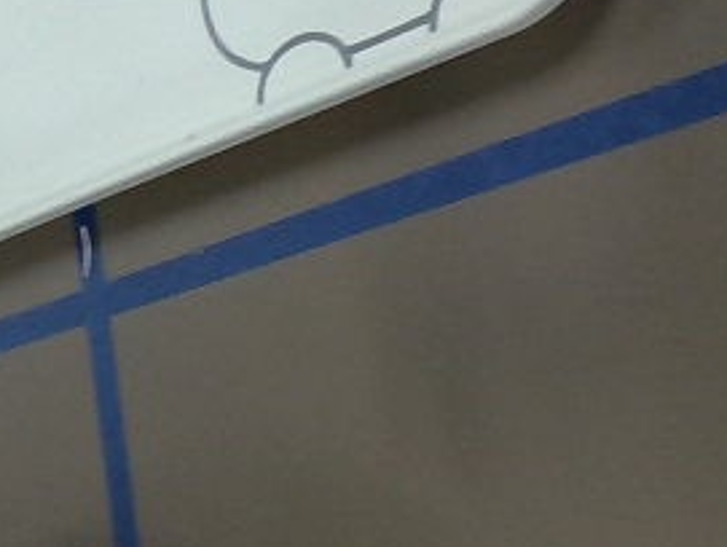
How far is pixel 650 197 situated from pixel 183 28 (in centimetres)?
14.8

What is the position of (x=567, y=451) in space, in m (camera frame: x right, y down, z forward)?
(0.044, 0.038, 0.265)

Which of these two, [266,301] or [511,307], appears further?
[266,301]

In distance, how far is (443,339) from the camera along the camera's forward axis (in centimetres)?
28.7

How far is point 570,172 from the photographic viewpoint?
0.267m

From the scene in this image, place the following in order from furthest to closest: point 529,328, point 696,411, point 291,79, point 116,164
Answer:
point 116,164, point 291,79, point 529,328, point 696,411

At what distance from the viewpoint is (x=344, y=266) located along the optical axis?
1.006 ft

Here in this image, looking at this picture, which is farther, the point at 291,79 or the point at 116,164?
the point at 116,164

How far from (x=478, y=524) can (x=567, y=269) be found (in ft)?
0.201

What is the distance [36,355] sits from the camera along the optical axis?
14.98 inches

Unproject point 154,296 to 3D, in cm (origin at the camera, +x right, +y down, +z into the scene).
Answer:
(-5.7, 0.6, 34.9)

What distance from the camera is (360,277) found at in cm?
30.3

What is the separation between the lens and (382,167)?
0.986 feet

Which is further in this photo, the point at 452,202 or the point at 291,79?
the point at 291,79

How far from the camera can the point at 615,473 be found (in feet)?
0.845

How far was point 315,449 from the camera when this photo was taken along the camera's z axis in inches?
12.23

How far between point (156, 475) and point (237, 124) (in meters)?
0.099

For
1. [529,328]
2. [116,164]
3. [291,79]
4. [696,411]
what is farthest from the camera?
[116,164]

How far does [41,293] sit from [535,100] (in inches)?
6.94

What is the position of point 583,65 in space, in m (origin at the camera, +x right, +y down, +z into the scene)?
(0.048, -0.045, 0.266)

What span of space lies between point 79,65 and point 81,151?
0.083 feet

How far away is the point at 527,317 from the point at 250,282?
0.278 ft

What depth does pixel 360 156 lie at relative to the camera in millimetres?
305
